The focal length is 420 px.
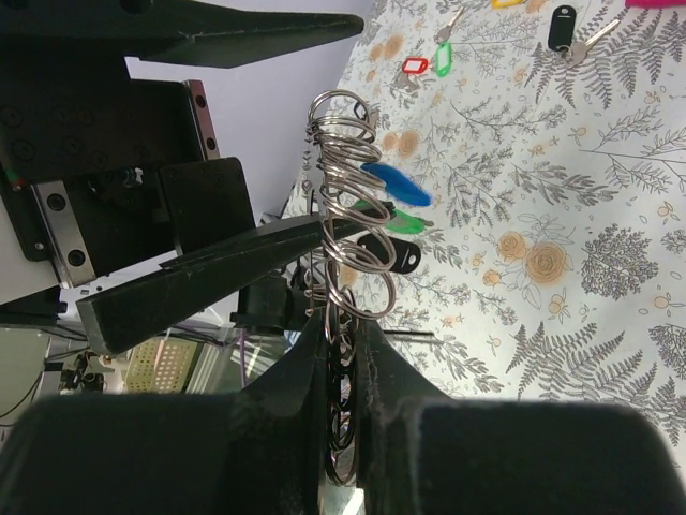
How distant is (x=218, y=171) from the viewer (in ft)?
0.653

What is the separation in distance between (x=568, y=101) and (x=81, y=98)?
41.6 centimetres

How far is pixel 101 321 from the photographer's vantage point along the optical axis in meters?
0.134

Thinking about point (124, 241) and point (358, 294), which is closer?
point (124, 241)

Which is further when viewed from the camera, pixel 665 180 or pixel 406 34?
pixel 406 34

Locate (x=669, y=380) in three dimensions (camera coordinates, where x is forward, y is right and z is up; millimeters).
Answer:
(306, 238, -87)

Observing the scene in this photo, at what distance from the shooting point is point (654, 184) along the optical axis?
336 mm

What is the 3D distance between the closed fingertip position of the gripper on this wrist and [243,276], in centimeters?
4.4

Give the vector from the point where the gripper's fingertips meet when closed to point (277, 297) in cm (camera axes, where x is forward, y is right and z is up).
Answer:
(40.4, -9.1, -2.8)

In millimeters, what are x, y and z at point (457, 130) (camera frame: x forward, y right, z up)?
(509, 134, 160)

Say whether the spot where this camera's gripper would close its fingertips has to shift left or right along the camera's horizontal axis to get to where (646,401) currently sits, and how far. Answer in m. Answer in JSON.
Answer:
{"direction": "right", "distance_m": 0.025}

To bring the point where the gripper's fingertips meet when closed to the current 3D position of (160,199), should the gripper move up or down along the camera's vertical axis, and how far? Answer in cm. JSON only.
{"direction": "up", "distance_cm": 4.6}

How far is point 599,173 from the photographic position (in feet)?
1.218

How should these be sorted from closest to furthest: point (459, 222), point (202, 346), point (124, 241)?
1. point (124, 241)
2. point (459, 222)
3. point (202, 346)

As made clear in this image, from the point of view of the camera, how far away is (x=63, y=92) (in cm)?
14.0

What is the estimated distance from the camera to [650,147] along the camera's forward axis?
343mm

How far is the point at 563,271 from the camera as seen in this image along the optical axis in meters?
0.380

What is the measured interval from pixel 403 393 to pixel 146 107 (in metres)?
0.158

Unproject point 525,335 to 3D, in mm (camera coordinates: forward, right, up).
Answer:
(396, 170, -69)

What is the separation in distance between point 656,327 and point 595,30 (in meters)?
0.284

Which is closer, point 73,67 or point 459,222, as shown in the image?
point 73,67

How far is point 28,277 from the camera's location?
142 millimetres

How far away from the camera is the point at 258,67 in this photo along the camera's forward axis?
72.6cm

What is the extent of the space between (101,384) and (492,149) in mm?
1361

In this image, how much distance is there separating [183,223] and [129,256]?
2.6 centimetres

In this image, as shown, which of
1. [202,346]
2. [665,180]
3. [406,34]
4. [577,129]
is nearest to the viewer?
[665,180]

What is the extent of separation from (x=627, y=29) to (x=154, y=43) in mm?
418
